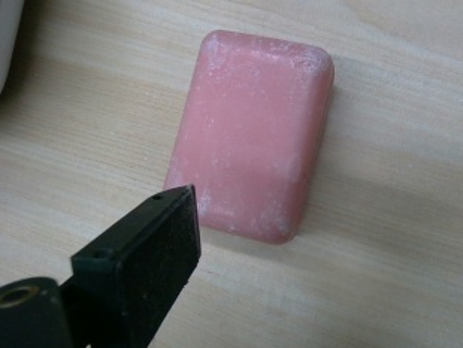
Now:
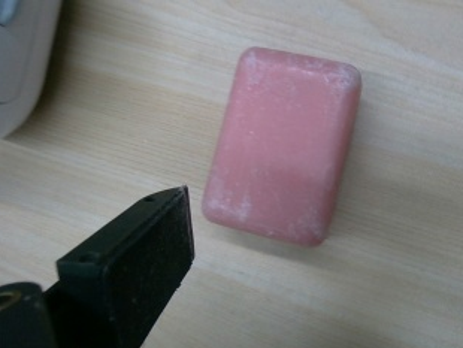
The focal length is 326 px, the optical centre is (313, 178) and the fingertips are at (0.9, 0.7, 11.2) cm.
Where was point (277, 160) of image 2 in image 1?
[238, 150]
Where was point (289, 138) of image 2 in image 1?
[252, 127]
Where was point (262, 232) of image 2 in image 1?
[223, 227]
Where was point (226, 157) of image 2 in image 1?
[185, 147]
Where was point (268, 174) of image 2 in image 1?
[229, 165]
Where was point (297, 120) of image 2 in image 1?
[261, 107]
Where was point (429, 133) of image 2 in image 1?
[409, 123]
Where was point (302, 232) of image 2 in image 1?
[265, 227]
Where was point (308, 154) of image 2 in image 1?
[272, 143]
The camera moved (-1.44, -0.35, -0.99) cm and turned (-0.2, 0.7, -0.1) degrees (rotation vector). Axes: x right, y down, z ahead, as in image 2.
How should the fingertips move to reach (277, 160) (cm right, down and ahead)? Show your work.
Same point in image 1: (238, 150)
Lens distortion: small
With the camera's turn undone = (238, 150) rotated by (0.2, -0.7, 0.1) degrees = (234, 149)
Shift in x = 234 − 277 = -43 px
Pixels from centre = 234 − 313 = -79 px
Depth = (focal length × move right − pixels from centre × move ahead) / shift = (326 × (-1.44) − (-79) × (-0.99)) / (-43) = (-469.44 − 78.21) / (-43) = -547.65 / (-43) = 12.7 cm
Right of the camera = (x − centre x) × depth / focal length = (277 − 313) × 12.7 / 326 = -1.4 cm
Down from the camera = (y − centre y) × depth / focal length = (160 − 178) × 12.7 / 326 = -0.7 cm
Offset = (right, down, depth) − fingertips = (-1.4, -0.7, 12.7) − (0.9, 0.7, 11.2) = (-2.3, -1.4, 1.5) cm
Would closing now pinch that exact spot? no
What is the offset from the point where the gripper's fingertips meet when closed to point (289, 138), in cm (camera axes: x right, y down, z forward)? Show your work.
Same point in image 1: (252, 127)
Lens distortion: small
With the camera's turn undone = (252, 127) rotated by (0.2, -0.7, 0.1) degrees = (248, 126)
Shift in x = 248 − 289 = -41 px
Pixels from centre = 248 − 313 = -65 px
Depth = (focal length × move right − pixels from centre × move ahead) / shift = (326 × (-1.44) − (-65) × (-0.99)) / (-41) = (-469.44 − 64.35) / (-41) = -533.79 / (-41) = 13.0 cm
Right of the camera = (x − centre x) × depth / focal length = (289 − 313) × 13.0 / 326 = -1.0 cm
Down from the camera = (y − centre y) × depth / focal length = (138 − 178) × 13.0 / 326 = -1.6 cm
Offset = (right, down, depth) − fingertips = (-1.0, -1.6, 13.0) − (0.9, 0.7, 11.2) = (-1.9, -2.3, 1.8) cm
Would closing now pinch that exact spot? no
